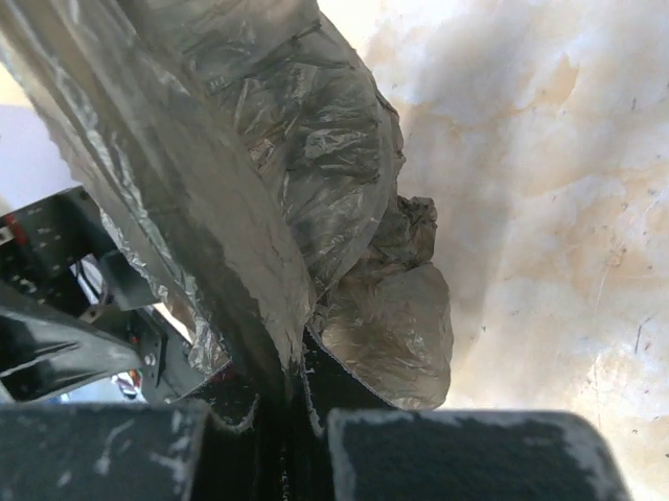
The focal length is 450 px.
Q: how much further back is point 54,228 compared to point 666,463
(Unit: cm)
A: 11.3
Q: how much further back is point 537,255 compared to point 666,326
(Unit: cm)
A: 3.3
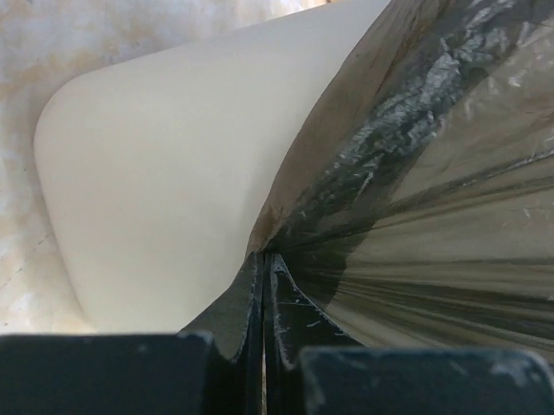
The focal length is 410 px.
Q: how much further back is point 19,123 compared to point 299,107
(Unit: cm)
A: 7.2
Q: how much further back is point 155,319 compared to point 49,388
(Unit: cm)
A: 18.5
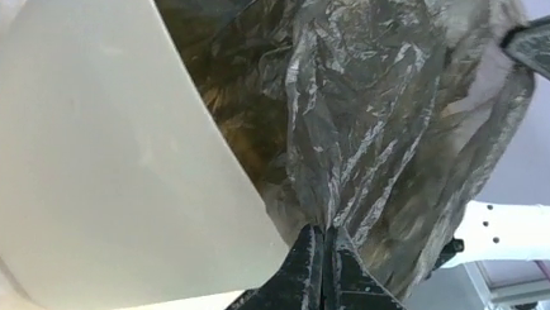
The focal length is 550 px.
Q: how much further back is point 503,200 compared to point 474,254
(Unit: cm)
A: 28.7
